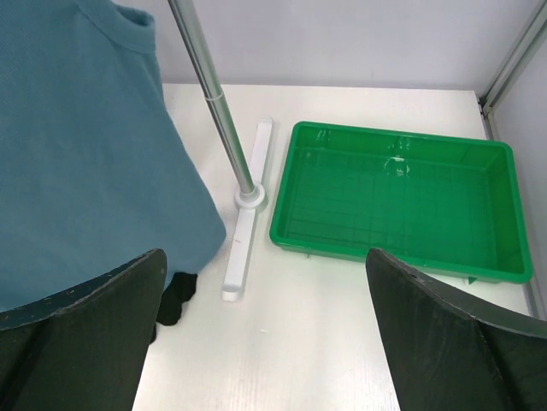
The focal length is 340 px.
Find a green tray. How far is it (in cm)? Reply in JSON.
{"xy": [285, 192], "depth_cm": 54.7}
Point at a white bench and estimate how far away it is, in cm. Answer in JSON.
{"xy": [283, 342], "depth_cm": 49.3}
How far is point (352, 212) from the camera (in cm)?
58.7
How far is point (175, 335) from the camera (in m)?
0.510
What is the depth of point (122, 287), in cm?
10.5
